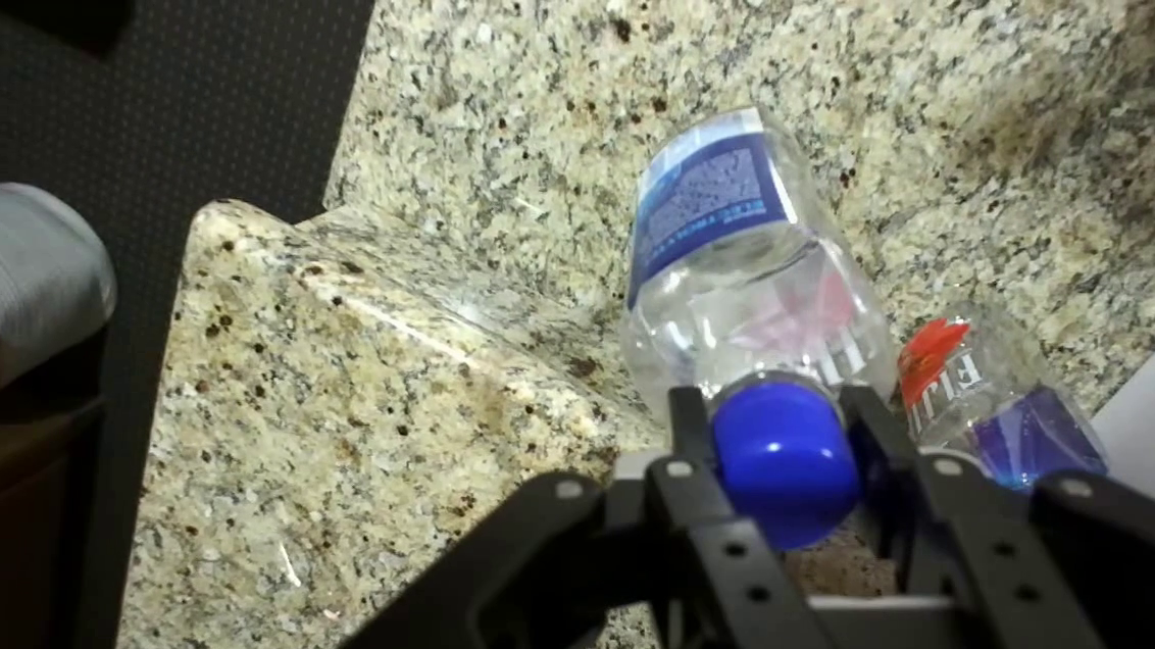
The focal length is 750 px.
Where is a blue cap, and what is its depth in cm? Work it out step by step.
Position in the image: (788, 470)
Opposite edges: (757, 385), (814, 541)
Size in pixels = √((814 - 757)² + (541 - 385)²) = 166 px
True size ≈ 3.5 cm
Distance = focal length × true size / size in pixels = 750 × 3.5 / 166 = 15.8 cm
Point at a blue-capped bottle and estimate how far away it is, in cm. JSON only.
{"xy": [752, 299], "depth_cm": 19.1}
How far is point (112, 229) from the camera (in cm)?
149.2
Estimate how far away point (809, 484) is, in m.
0.149
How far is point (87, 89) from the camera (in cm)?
137.3
